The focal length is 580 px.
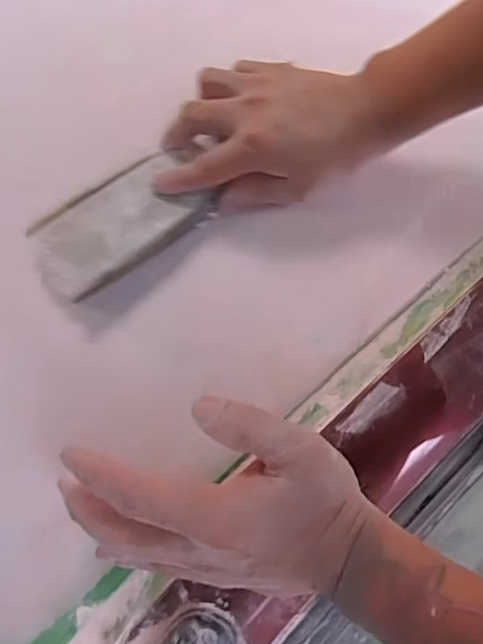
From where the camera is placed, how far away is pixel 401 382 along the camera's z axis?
35.6 centimetres

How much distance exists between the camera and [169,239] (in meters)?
0.405

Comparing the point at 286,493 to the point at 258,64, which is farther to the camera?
the point at 258,64

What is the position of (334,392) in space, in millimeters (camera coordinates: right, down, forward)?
(60, 44, 365)

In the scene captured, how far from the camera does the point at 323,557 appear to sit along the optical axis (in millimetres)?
288

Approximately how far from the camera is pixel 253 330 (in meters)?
0.383

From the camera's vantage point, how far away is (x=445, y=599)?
0.245 m

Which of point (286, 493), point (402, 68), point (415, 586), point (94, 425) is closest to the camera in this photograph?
point (415, 586)

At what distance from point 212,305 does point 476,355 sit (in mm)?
175

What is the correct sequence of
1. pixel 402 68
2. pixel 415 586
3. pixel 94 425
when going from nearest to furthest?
pixel 415 586 < pixel 402 68 < pixel 94 425

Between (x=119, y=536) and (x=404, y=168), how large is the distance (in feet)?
0.965

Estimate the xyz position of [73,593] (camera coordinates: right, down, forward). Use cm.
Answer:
(-9.3, 15.6, 36.3)

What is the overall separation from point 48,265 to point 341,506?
9.86 inches

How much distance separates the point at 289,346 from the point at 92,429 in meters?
0.128

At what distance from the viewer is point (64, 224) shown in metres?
0.420

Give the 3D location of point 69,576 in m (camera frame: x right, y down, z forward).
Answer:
(-0.096, 0.147, 0.366)

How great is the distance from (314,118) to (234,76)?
0.235ft

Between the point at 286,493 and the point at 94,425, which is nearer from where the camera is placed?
the point at 286,493

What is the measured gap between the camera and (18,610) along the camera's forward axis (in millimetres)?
370

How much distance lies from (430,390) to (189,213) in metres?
0.198

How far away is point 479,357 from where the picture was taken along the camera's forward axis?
0.356m

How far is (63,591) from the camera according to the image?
1.197 feet

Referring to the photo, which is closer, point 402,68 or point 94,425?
point 402,68
